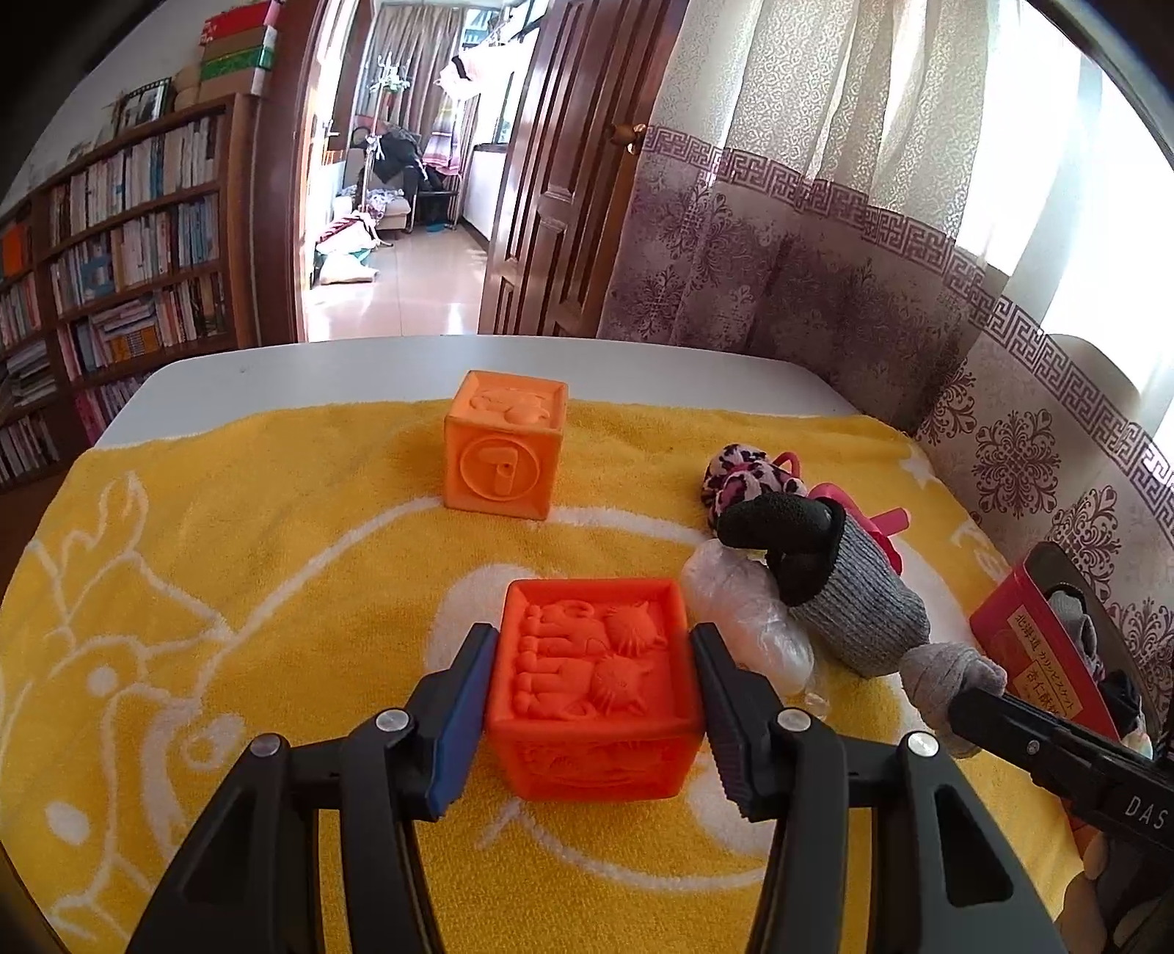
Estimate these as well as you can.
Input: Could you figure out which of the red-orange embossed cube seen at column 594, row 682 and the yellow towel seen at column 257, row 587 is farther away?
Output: the yellow towel
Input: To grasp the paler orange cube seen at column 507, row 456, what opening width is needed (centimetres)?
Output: roughly 5.4cm
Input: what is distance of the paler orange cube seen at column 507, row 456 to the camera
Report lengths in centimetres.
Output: roughly 20.0cm
